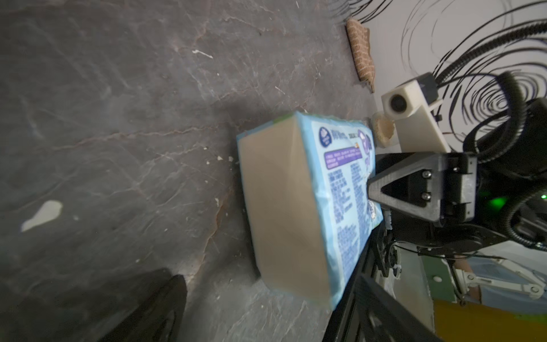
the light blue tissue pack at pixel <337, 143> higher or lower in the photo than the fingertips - higher
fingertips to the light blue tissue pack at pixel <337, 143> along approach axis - 0.05 meters
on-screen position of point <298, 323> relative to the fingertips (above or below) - below
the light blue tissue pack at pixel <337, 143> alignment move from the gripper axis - 0.04 meters right, 0.05 meters up
